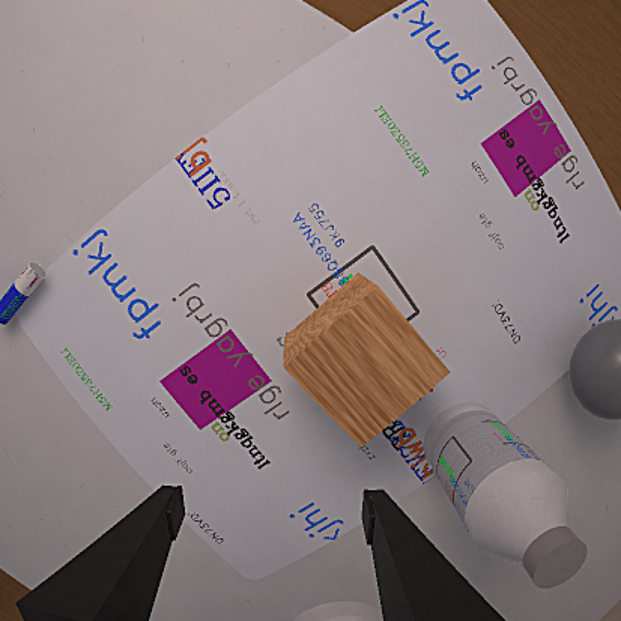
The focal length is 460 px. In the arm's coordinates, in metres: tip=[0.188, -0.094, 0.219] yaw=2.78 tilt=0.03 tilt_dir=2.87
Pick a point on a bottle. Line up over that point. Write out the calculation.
Bottle: pixel (504, 493)
Going straight down, the gripper lands at: (277, 388)
Error right in the picture ≈ 0.115 m
Error up in the picture ≈ -0.023 m
Picture right, in the arm's axes = (cos(yaw), sin(yaw)) = (cos(2.78), sin(2.78)) = (-0.935, 0.354)
Picture up, in the arm's axes = (-sin(yaw), cos(yaw)) = (-0.354, -0.935)
Move = error right × picture right + error up × picture up = 0.115 × (-0.935, 0.354) + (-0.023) × (-0.354, -0.935) = (-0.099, 0.062) m
Target = tip + move = (0.188, -0.094) + (-0.099, 0.062) = (0.089, -0.032) m
Length of the move = √((-0.099)² + 0.062²) = 0.117 m
Lined up to begin with (within 0.02 m)? 0.117 ≥ 0.02, so no
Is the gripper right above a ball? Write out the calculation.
Ball: pixel (615, 369)
Going straight down, the gripper lands at: (277, 388)
Error right in the picture ≈ 0.214 m
Error up in the picture ≈ 0.023 m
Picture right, in the arm's axes = (cos(yaw), sin(yaw)) = (cos(2.78), sin(2.78)) = (-0.935, 0.354)
Picture up, in the arm's axes = (-sin(yaw), cos(yaw)) = (-0.354, -0.935)
Move = error right × picture right + error up × picture up = 0.214 × (-0.935, 0.354) + 0.023 × (-0.354, -0.935) = (-0.208, 0.054) m
Target = tip + move = (0.188, -0.094) + (-0.208, 0.054) = (-0.020, -0.040) m
Length of the move = √((-0.208)² + 0.054²) = 0.215 m
Lined up (within 0.02 m)? 0.215 ≥ 0.02, so no
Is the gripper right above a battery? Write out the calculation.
Battery: pixel (18, 293)
Going straight down, the gripper lands at: (277, 388)
Error right in the picture ≈ -0.176 m
Error up in the picture ≈ 0.064 m
Picture right, in the arm's axes = (cos(yaw), sin(yaw)) = (cos(2.78), sin(2.78)) = (-0.935, 0.354)
Picture up, in the arm's axes = (-sin(yaw), cos(yaw)) = (-0.354, -0.935)
Move = error right × picture right + error up × picture up = -0.176 × (-0.935, 0.354) + 0.064 × (-0.354, -0.935) = (0.142, -0.122) m
Target = tip + move = (0.188, -0.094) + (0.142, -0.122) = (0.330, -0.216) m
Length of the move = √(0.142² + (-0.122)²) = 0.187 m
Lined up (within 0.02 m)? 0.187 ≥ 0.02, so no
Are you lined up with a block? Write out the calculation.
Block: pixel (361, 360)
Going straight down, the gripper lands at: (277, 388)
Error right in the picture ≈ 0.044 m
Error up in the picture ≈ 0.039 m
Picture right, in the arm's axes = (cos(yaw), sin(yaw)) = (cos(2.78), sin(2.78)) = (-0.935, 0.354)
Picture up, in the arm's axes = (-sin(yaw), cos(yaw)) = (-0.354, -0.935)
Move = error right × picture right + error up × picture up = 0.044 × (-0.935, 0.354) + 0.039 × (-0.354, -0.935) = (-0.055, -0.021) m
Target = tip + move = (0.188, -0.094) + (-0.055, -0.021) = (0.133, -0.115) m
Length of the move = √((-0.055)² + (-0.021)²) = 0.059 m
Lined up (within 0.02 m)? 0.059 ≥ 0.02, so no
